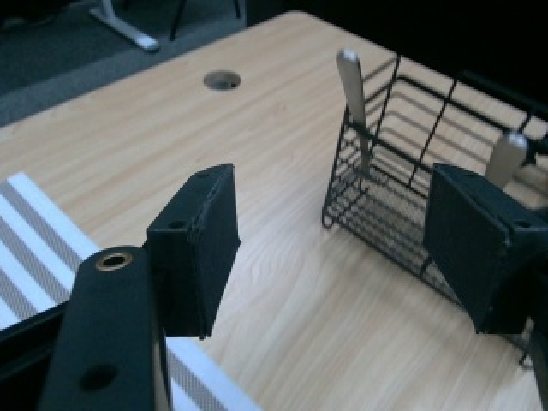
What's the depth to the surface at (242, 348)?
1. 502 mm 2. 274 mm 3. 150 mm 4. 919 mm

2.

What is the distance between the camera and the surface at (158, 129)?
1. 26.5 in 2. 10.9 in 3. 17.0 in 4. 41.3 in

3.

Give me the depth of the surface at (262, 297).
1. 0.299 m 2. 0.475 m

1.

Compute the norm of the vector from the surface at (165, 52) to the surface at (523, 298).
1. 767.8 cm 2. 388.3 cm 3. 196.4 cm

3.

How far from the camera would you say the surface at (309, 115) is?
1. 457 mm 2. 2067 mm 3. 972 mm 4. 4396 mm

1.

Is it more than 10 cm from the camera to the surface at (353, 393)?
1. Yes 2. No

1.

